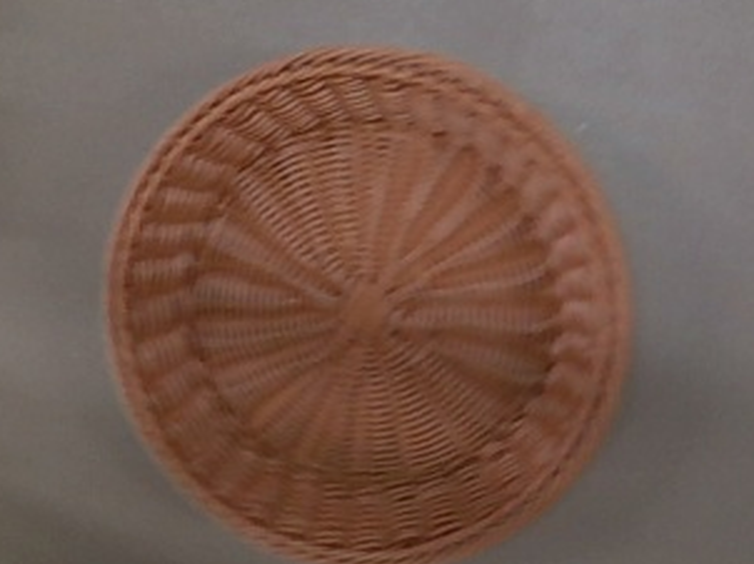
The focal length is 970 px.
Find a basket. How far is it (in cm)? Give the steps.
Location: (368, 303)
Edge pixels: (108, 310), (627, 310)
Span in the image = 627 - 108 = 519 px
Actual span ≈ 29.0 cm
Depth = focal length * actual span / span in the image = 970 * 29.0 / 519 = 54.2 cm
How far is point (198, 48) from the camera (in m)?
0.57
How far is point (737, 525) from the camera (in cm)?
58.1
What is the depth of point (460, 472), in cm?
57.8
